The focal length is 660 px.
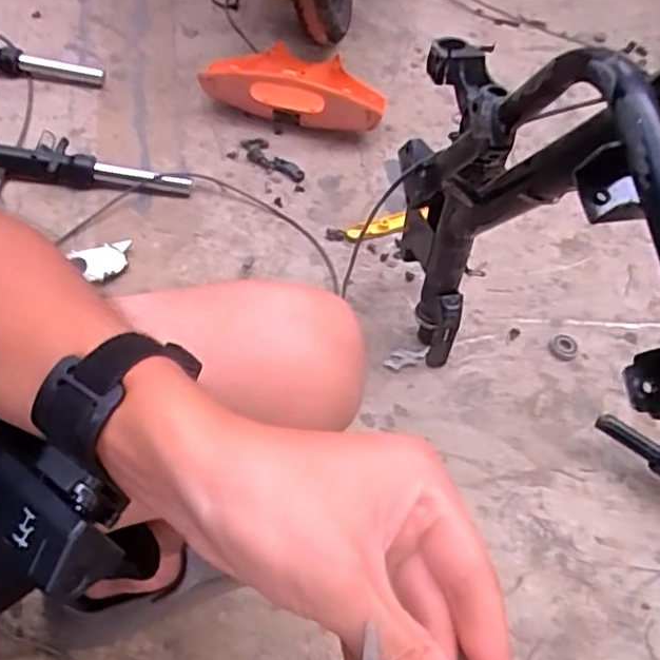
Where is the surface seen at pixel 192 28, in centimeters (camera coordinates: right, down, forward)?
(-26.2, -57.5, 118.8)

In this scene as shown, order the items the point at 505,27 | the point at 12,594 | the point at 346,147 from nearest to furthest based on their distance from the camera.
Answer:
1. the point at 12,594
2. the point at 346,147
3. the point at 505,27

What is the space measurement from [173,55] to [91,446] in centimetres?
103.5

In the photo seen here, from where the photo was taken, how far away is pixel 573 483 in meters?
0.800

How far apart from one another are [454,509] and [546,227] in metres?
0.872

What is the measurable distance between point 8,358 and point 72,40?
104.3 centimetres

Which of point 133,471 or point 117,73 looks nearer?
point 133,471

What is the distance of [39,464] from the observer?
0.272 m

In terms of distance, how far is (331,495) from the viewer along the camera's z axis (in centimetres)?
21.9

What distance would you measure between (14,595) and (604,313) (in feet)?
2.645

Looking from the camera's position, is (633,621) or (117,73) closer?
(633,621)

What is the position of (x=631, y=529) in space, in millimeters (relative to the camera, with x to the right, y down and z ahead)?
(327, 215, 785)

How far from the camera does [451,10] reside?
1.432 metres

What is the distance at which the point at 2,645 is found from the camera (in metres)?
0.637

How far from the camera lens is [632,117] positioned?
0.293 m

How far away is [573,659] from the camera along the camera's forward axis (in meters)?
0.706

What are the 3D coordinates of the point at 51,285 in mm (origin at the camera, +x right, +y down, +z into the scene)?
(-129, -21, 293)

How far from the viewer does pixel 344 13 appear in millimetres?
1129

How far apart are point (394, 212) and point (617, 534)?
49.9 cm

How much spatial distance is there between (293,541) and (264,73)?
2.955 feet

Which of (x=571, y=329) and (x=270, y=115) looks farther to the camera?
(x=270, y=115)

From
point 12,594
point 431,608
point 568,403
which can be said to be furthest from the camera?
point 568,403

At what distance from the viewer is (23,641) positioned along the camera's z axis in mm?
641
